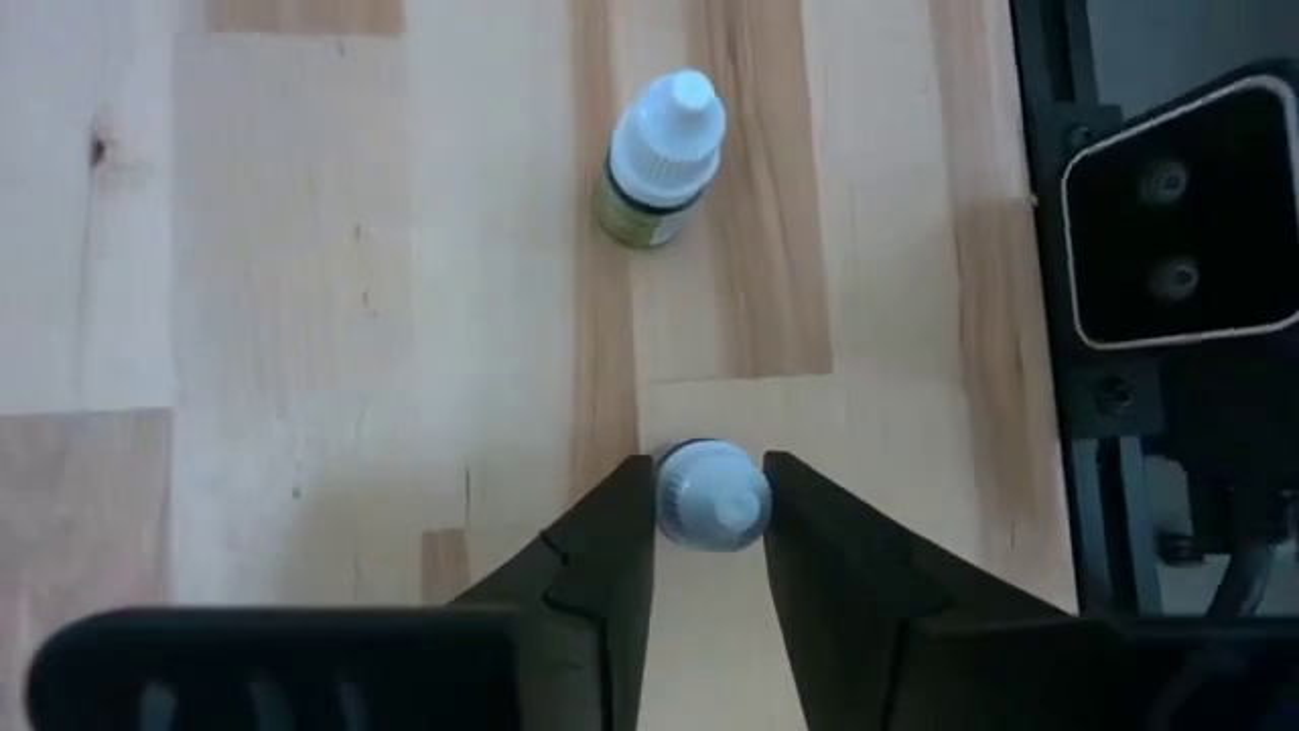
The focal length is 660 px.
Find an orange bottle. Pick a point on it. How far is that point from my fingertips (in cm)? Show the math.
Where the fingertips would meet: pixel (715, 486), depth ~ 11.0 cm
Orange bottle: pixel (709, 494), depth ~ 9.3 cm
Ahead = object depth - fingertip depth = 9.3 - 11.0 = -1.7 cm
Right of the fingertips ~ -0.2 cm
Down from the fingertips ~ -0.2 cm
Distance = sqrt(ahead**2 + right**2 + down**2) = sqrt((-1.7)**2 + (-0.2)**2 + (-0.2)**2) = 1.7 cm
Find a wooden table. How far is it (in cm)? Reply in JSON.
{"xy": [325, 264], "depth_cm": 12.9}
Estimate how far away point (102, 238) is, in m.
0.122
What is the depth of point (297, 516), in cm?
12.3
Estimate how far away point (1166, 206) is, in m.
0.123
